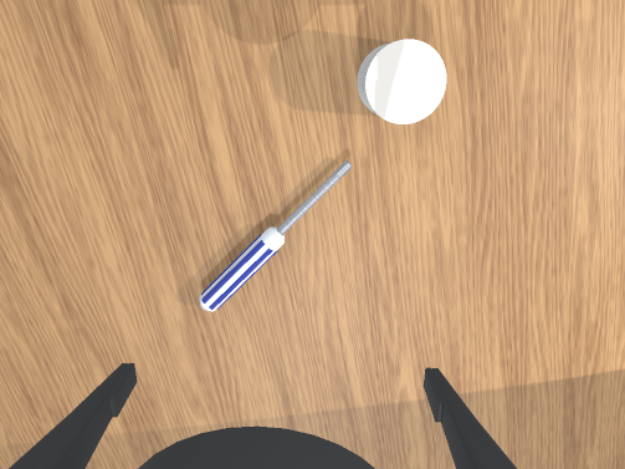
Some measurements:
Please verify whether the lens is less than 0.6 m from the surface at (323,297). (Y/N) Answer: Y
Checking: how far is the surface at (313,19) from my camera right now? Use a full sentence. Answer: The distance between the lens and the surface at (313,19) is 0.225 m.
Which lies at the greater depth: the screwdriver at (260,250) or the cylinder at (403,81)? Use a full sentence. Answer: Given the screwdriver at (260,250) and the cylinder at (403,81), the farther one from the lens is the screwdriver.
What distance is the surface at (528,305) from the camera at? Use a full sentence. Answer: The distance from the camera to the surface at (528,305) is 0.291 m.
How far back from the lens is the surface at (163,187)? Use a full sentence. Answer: The distance from the camera to the surface at (163,187) is 0.257 m.
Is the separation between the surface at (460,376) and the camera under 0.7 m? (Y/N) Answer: Y
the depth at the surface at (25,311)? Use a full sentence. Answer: The surface at (25,311) appears at a camera distance of 0.286 m.
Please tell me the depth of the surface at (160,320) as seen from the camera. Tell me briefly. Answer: The depth of the surface at (160,320) is 0.290 m.
